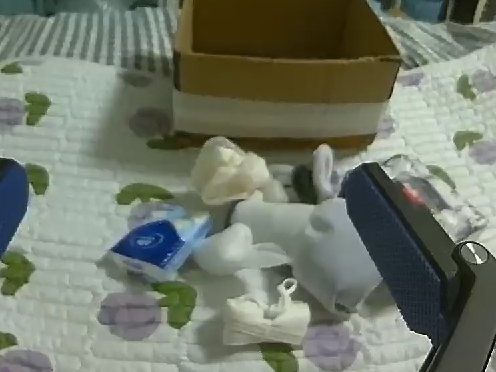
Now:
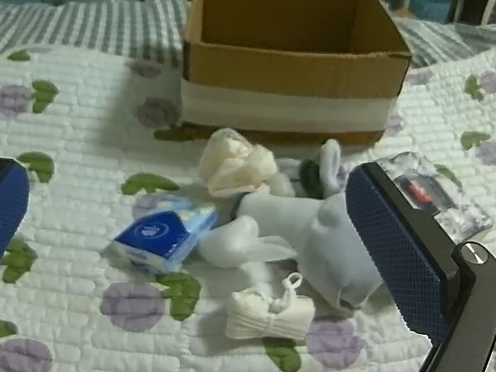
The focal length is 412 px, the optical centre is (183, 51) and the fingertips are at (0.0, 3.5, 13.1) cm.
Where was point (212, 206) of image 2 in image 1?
[206, 214]
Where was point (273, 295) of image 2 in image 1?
[268, 301]
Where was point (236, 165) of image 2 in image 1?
[229, 173]
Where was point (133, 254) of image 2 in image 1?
[130, 264]
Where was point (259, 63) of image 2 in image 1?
[249, 73]
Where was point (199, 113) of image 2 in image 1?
[191, 121]
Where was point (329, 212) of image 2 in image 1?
[322, 217]
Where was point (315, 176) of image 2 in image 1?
[308, 181]
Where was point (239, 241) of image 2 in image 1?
[233, 248]
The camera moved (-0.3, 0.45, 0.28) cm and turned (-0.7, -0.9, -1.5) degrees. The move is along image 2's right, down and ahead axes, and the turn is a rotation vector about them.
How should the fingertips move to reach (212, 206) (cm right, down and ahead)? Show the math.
Match in image 1: (206, 214)
Lens distortion: small
With the camera's turn undone = (206, 214) rotated by (0.7, 0.9, 1.5) degrees = (208, 209)
Shift in x = 208 - 212 = -4 px, too small to triangulate
Estimated depth ~ 30.7 cm
Right of the camera ~ 2.3 cm
Down from the camera ~ 12.1 cm
Offset = (right, down, depth) - fingertips = (2.3, 12.1, 30.7) - (0.0, 3.5, 13.1) = (2.3, 8.6, 17.6) cm
Between the fingers? no
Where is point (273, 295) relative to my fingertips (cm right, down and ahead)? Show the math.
Match in image 1: (268, 301)
Lens distortion: too large to triangulate
Estimated depth ~ 24.9 cm
Right of the camera ~ 6.4 cm
Down from the camera ~ 17.2 cm
Offset = (right, down, depth) - fingertips = (6.4, 17.2, 24.9) - (0.0, 3.5, 13.1) = (6.4, 13.7, 11.8) cm
Between the fingers? no
